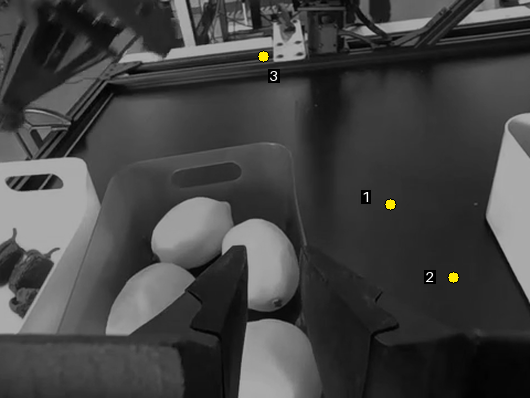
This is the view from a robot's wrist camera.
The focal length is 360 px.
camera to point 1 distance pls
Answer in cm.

about 32.8cm

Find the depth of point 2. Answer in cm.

about 26.7cm

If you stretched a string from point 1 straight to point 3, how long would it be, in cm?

about 38.4cm

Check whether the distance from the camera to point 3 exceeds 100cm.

no

